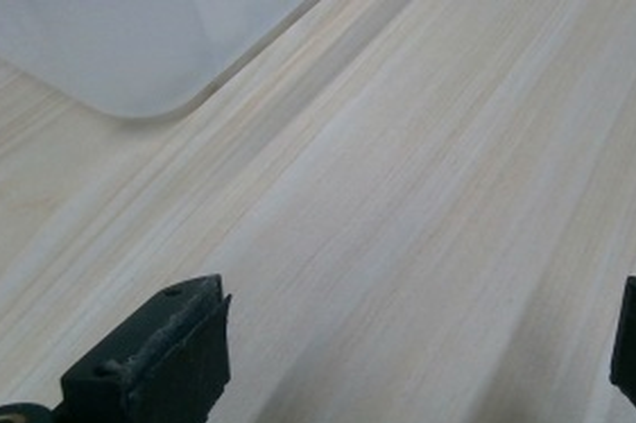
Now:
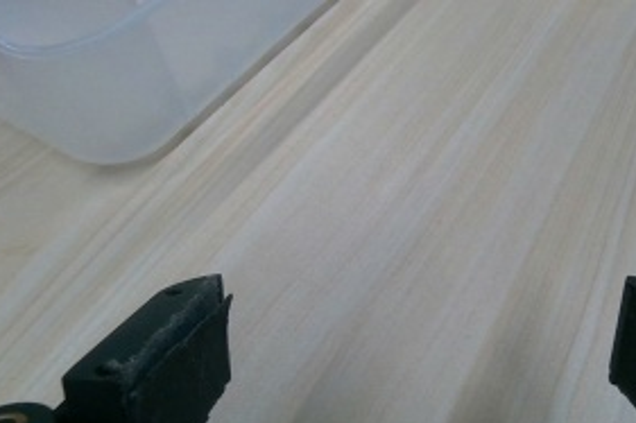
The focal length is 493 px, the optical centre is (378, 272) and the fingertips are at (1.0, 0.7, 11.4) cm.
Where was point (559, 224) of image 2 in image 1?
[601, 190]
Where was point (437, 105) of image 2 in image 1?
[473, 67]
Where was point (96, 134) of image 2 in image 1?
[124, 82]
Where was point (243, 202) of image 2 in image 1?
[273, 161]
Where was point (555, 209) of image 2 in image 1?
[597, 174]
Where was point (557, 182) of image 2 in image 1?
[598, 147]
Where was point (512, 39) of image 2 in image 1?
[548, 3]
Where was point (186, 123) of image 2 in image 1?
[215, 77]
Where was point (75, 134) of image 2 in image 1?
[103, 81]
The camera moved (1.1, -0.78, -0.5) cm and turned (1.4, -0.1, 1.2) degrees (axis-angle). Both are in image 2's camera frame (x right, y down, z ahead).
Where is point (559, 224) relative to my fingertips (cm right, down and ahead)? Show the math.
Same point in image 1: (601, 190)
Lens distortion: small
Without the rotation = (601, 190) rotated by (-1.4, 0.1, -1.2) degrees = (600, 198)
Parallax in x = 600 - 559 = 41 px
Pixels from centre = 600 - 378 = 222 px
Depth = (focal length * move right - pixels from centre * move ahead) / parallax = (493 * 1.1 - 222 * (-0.5)) / 41 = (542.3 - (-111)) / 41 = 653.3 / 41 = 15.9 cm
Right of the camera = (x - centre x) * depth / focal length = (559 - 378) * 15.9 / 493 = 5.8 cm
Down from the camera = (y - centre y) * depth / focal length = (224 - 272) * 15.9 / 493 = -1.5 cm
From the fingertips = (right, down, depth) - fingertips = (5.8, -1.5, 15.9) - (1.0, 0.7, 11.4) = (4.8, -2.2, 4.5) cm
Would the fingertips close on that exact spot? no
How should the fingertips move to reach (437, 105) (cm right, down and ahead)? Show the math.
Same point in image 1: (473, 67)
Lens distortion: small
Without the rotation = (473, 67) rotated by (-1.4, 0.1, -1.2) degrees = (469, 79)
Parallax in x = 469 - 437 = 32 px
Pixels from centre = 469 - 378 = 91 px
Depth = (focal length * move right - pixels from centre * move ahead) / parallax = (493 * 1.1 - 91 * (-0.5)) / 32 = (542.3 - (-45.5)) / 32 = 587.8 / 32 = 18.4 cm
Right of the camera = (x - centre x) * depth / focal length = (437 - 378) * 18.4 / 493 = 2.2 cm
Down from the camera = (y - centre y) * depth / focal length = (105 - 272) * 18.4 / 493 = -6.2 cm
From the fingertips = (right, down, depth) - fingertips = (2.2, -6.2, 18.4) - (1.0, 0.7, 11.4) = (1.2, -6.9, 7.0) cm
Would the fingertips close on that exact spot? no
